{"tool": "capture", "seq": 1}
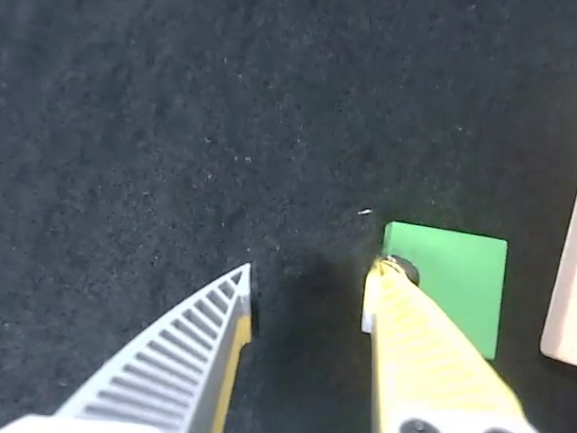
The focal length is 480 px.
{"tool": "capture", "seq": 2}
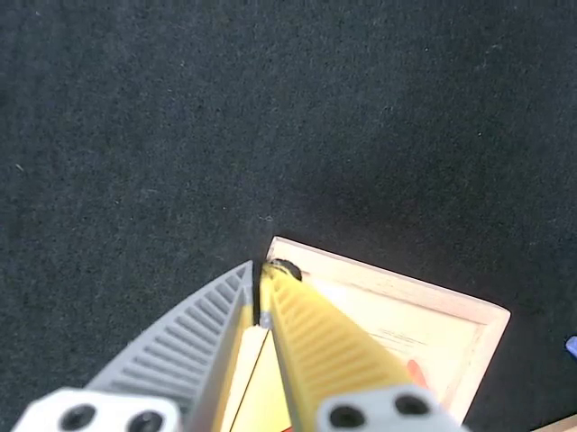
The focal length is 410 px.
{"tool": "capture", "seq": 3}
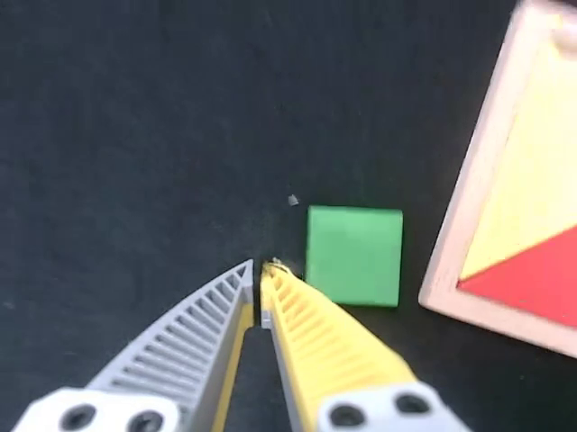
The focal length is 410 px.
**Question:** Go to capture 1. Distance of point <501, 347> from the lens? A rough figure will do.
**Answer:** 6 inches.

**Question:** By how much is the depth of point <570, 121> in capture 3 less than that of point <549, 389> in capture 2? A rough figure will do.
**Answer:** 2 inches.

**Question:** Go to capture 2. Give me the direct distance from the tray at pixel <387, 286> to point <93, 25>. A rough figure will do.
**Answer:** 6 inches.

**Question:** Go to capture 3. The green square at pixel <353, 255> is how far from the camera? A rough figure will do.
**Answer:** 6 inches.

